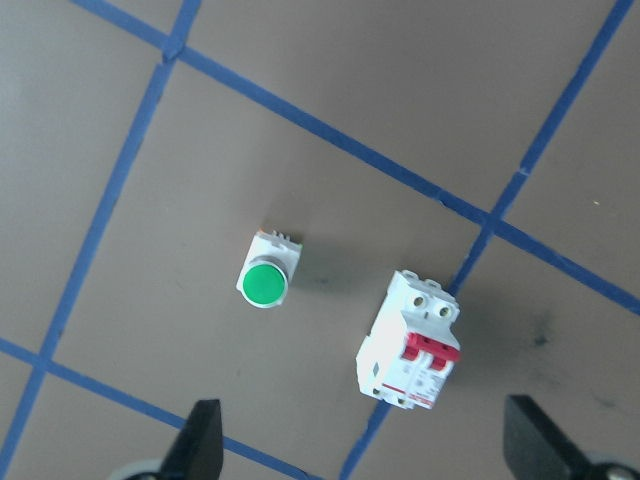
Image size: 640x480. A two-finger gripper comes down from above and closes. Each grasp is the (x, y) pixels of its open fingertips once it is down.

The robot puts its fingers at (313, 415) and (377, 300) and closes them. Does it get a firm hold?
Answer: No

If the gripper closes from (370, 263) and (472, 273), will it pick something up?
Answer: No

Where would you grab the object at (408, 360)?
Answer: [[375, 408], [449, 292]]

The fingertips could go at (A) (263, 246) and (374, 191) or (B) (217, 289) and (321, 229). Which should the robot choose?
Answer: B

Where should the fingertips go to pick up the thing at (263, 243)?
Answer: [[230, 253], [310, 278]]

